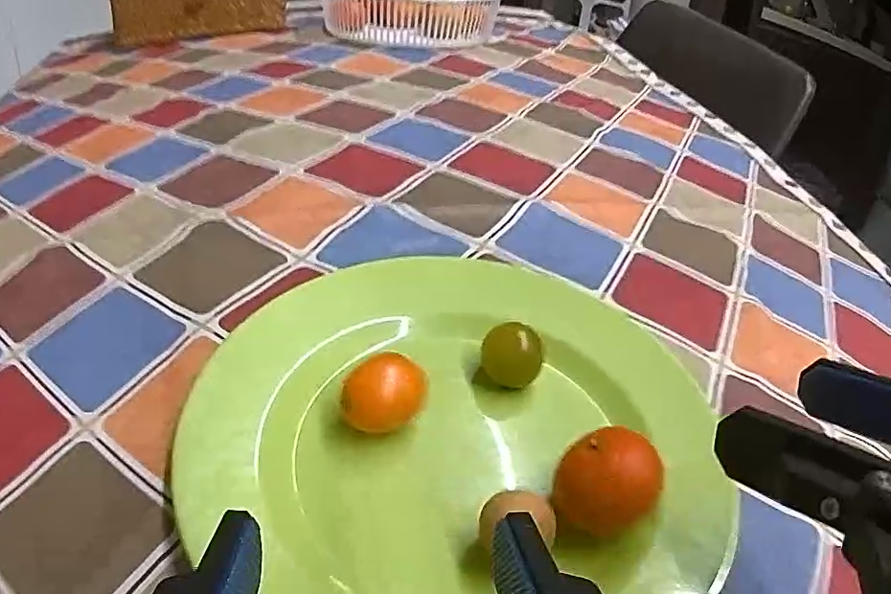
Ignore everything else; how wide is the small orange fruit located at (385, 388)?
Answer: About 3.4 cm.
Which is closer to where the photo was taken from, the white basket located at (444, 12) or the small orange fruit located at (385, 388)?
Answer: The small orange fruit.
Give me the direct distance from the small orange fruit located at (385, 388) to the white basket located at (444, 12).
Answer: About 63.0 cm.
